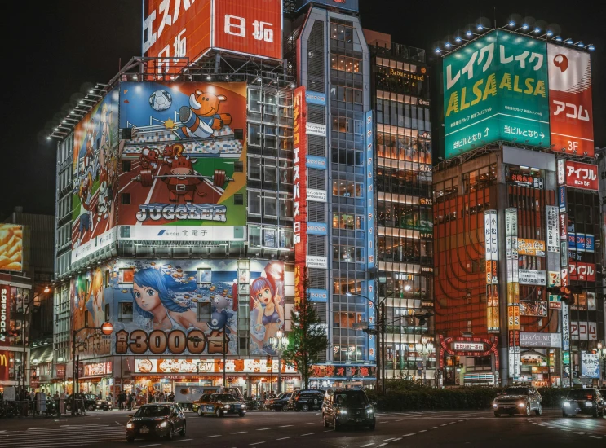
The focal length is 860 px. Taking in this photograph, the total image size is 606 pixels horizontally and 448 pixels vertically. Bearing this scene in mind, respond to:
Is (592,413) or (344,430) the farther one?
(592,413)

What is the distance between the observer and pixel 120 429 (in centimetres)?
4600

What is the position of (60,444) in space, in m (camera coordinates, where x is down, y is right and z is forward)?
(8.96, -9.83, 34.97)

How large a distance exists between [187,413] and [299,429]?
31.0 meters

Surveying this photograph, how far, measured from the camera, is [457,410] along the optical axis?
226 feet

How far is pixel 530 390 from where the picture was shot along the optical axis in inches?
2203

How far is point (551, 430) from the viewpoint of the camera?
39.8m

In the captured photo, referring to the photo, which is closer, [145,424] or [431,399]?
[145,424]

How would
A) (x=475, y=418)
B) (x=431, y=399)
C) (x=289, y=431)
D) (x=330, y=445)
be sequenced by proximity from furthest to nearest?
(x=431, y=399) > (x=475, y=418) > (x=289, y=431) > (x=330, y=445)

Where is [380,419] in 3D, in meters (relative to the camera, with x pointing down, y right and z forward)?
(11.81, 4.66, 51.84)

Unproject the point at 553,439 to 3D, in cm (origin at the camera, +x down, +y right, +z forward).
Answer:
(857, 995, 3422)

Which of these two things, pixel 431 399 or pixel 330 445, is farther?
pixel 431 399

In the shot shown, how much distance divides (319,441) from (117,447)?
7.87m

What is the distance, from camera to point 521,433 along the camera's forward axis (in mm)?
37656

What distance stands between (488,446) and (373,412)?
1154 centimetres

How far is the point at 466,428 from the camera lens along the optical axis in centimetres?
4156

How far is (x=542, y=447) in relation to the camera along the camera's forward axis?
30422mm

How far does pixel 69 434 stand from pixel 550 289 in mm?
25992

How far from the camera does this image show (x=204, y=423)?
5069cm

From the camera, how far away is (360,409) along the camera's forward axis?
41.8m

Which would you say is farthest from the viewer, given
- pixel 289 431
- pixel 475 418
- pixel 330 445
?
pixel 475 418

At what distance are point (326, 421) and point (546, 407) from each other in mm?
37073

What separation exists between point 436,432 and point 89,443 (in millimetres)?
15096
